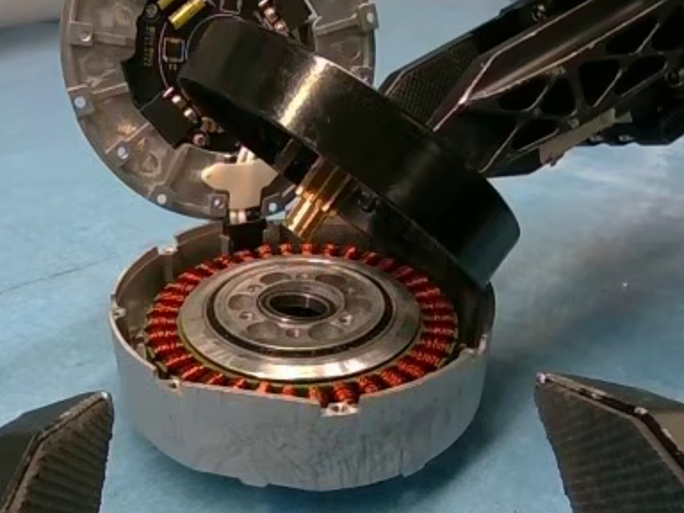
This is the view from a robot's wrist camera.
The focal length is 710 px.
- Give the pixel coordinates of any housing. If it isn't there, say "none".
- (305, 371)
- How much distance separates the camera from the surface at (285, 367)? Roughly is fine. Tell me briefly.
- That's 15 cm.
